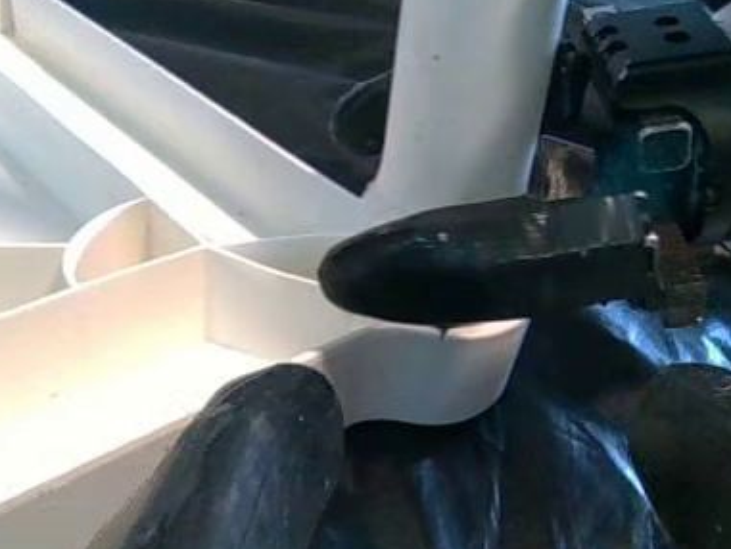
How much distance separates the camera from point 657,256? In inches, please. 5.9 in
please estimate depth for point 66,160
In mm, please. 243 mm
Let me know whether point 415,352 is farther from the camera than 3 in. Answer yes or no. yes
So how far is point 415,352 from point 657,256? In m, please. 0.061 m
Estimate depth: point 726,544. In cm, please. 7.4 cm
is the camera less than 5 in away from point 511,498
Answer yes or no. no
